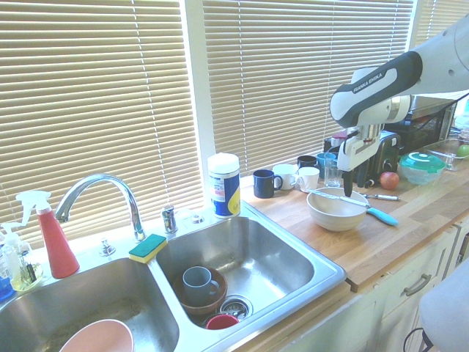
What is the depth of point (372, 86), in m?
0.559
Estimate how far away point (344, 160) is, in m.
0.756
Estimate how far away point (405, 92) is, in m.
0.513
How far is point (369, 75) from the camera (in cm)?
56.5
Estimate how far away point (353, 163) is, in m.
0.772
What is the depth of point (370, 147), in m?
0.831
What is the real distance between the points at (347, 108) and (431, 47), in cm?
19.2
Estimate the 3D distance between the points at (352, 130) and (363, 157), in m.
0.089
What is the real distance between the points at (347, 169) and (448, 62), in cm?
35.5
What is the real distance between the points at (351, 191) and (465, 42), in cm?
47.7
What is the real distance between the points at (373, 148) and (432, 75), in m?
0.401
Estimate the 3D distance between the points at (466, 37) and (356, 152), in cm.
39.0
